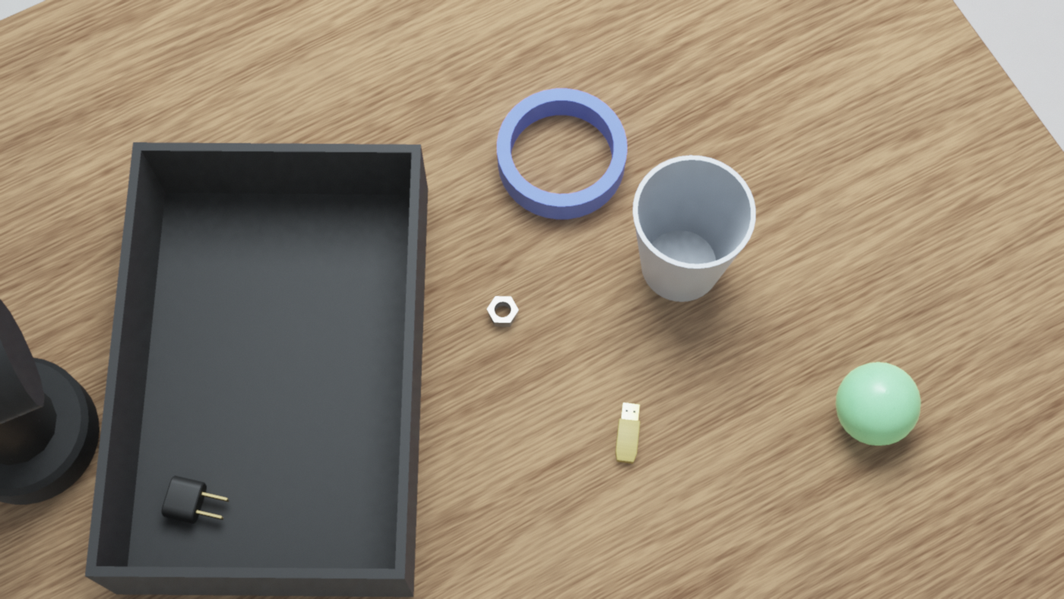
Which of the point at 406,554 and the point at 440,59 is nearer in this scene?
the point at 406,554

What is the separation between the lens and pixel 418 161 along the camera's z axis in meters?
1.020

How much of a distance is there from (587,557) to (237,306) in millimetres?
307

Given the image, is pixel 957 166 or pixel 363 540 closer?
pixel 363 540

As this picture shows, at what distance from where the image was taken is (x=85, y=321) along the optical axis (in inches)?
41.72

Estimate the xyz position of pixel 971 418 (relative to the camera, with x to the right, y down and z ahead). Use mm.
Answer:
(308, 83, 1035)

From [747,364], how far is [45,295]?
507 millimetres

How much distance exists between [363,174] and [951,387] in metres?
0.444

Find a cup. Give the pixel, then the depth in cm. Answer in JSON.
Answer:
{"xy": [691, 224], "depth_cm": 107.0}

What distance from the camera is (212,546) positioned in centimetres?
100.2

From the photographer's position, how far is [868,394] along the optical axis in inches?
38.77

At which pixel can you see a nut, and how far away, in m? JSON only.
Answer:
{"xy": [502, 302], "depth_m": 1.057}

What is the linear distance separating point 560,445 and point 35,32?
1.704 feet

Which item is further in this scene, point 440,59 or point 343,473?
point 440,59

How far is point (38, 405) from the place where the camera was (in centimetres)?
89.4

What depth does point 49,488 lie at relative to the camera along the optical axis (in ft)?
3.263

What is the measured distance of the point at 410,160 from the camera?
1034 mm

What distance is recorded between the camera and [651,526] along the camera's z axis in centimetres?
100.9

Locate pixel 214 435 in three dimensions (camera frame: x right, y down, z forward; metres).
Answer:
(-0.221, 0.095, 1.028)
